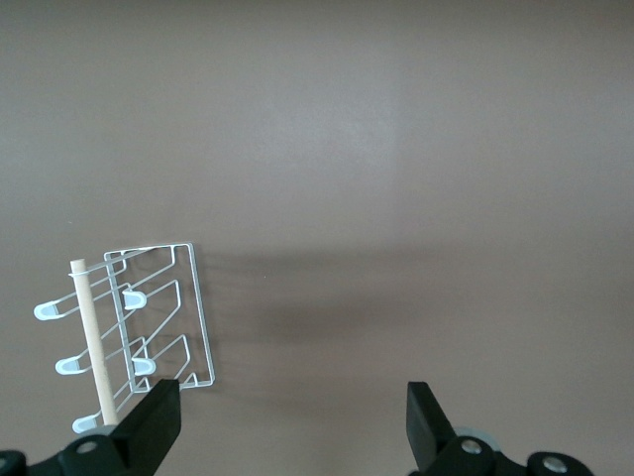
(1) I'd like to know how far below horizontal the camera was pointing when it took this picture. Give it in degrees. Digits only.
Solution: 81
